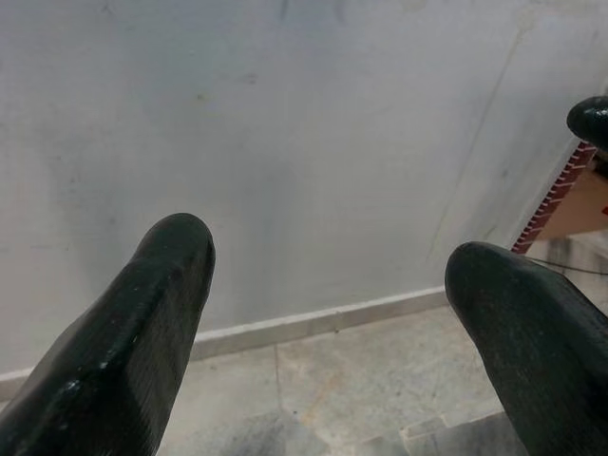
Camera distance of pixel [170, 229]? 0.093 meters
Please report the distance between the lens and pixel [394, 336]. 1.083 meters
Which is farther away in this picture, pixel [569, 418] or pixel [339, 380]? pixel [339, 380]
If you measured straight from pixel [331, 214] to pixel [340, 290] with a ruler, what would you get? 0.264 meters
